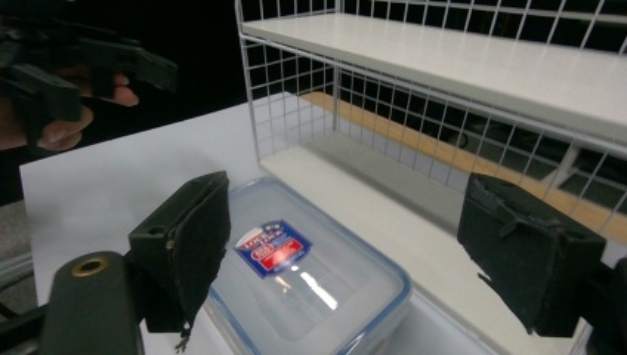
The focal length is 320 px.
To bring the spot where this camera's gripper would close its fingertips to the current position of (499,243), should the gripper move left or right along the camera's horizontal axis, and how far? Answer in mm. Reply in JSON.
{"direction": "right", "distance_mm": 38}

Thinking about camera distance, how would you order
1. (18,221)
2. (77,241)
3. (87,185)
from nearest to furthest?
(77,241), (87,185), (18,221)

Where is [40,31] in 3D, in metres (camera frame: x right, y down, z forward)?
(-0.204, -0.109, 0.240)

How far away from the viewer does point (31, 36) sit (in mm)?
232

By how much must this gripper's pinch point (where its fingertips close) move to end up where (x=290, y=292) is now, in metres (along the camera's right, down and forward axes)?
(-0.025, 0.075, 0.114)

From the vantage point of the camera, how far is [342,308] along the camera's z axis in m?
0.216

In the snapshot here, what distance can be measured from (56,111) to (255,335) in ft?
0.599

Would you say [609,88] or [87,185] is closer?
[609,88]

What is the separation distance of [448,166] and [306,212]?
10.70 inches

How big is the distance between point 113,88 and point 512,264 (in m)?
0.320

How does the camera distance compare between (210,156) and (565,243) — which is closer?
(565,243)

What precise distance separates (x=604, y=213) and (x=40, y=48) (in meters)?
0.594

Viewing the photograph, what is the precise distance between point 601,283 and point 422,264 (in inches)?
10.46

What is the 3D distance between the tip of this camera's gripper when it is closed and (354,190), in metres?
0.306

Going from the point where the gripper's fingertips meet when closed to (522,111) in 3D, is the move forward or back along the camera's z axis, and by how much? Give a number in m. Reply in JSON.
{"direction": "forward", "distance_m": 0.065}

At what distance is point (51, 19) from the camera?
0.256m

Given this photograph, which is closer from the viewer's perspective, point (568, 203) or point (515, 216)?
point (515, 216)

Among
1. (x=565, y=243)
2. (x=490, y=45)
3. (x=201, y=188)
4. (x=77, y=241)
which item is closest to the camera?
(x=565, y=243)

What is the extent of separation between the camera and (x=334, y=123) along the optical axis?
0.554 metres

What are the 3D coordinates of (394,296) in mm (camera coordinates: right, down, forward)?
(57, 83, 223)

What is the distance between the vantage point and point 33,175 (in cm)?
46.7

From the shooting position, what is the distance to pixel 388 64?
0.770ft

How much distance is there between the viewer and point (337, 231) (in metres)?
0.277

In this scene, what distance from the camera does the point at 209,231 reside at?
81 millimetres

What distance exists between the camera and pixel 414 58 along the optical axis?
0.242m

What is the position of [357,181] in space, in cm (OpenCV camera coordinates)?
(5.9, 0.5, 43.1)

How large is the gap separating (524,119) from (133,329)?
0.202 metres
